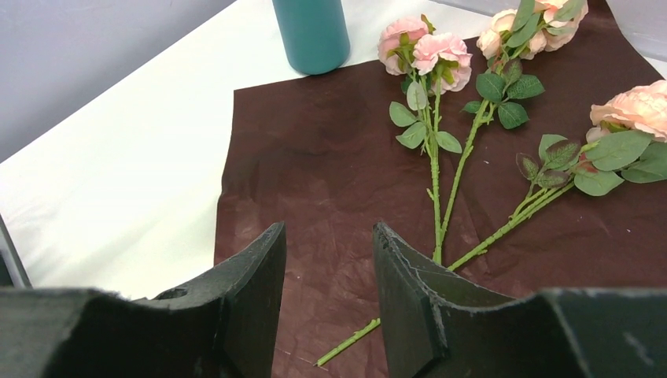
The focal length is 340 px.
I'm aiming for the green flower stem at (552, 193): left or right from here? right
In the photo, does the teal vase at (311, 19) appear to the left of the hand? Yep.
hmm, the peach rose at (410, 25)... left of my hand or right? right
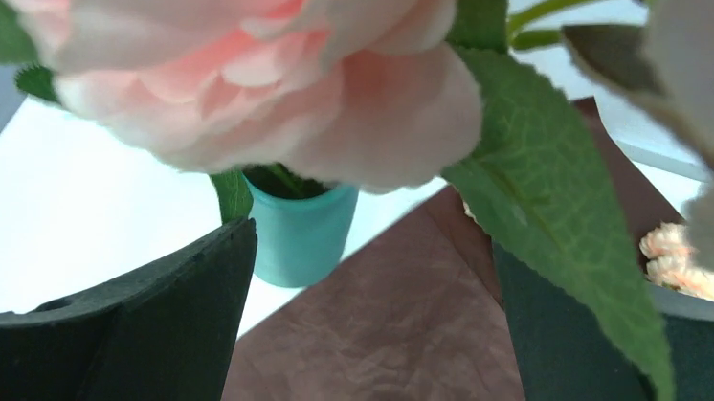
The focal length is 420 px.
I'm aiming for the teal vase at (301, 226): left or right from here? left
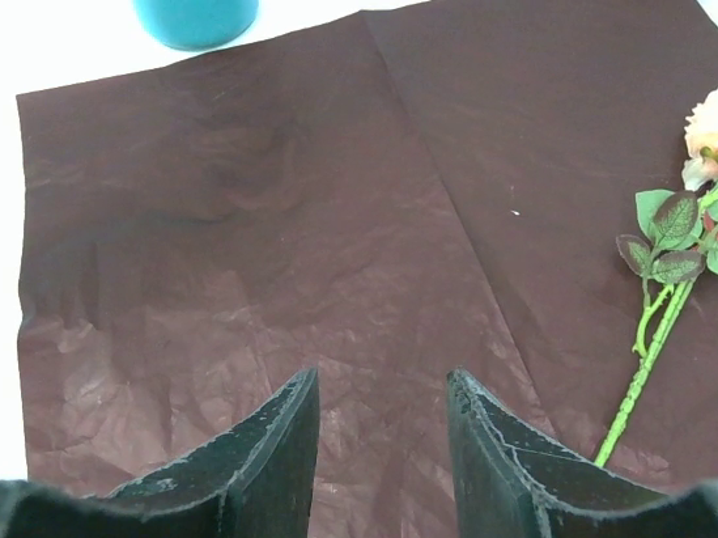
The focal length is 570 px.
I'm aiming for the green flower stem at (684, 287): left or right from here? right
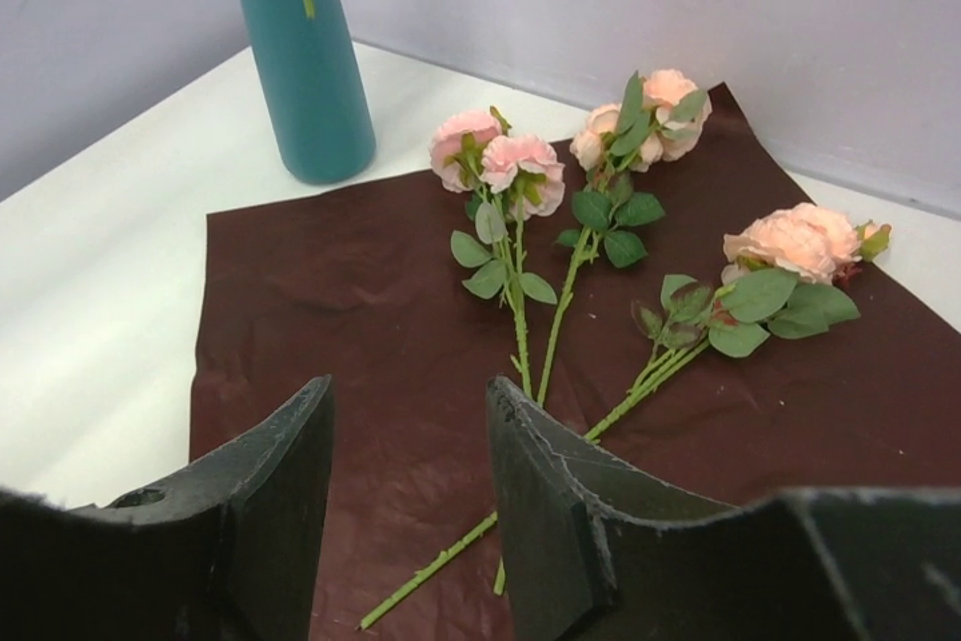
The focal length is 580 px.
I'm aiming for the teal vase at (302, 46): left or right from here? left
